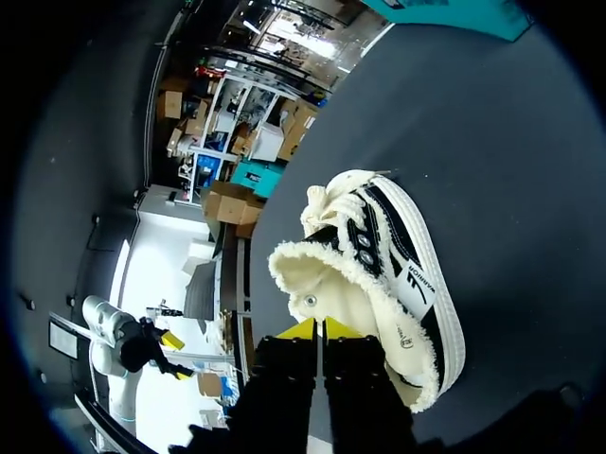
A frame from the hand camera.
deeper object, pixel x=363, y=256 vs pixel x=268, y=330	pixel x=268, y=330
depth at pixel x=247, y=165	1444 mm
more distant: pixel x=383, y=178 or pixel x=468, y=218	pixel x=383, y=178
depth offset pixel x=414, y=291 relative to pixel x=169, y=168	-2239 mm
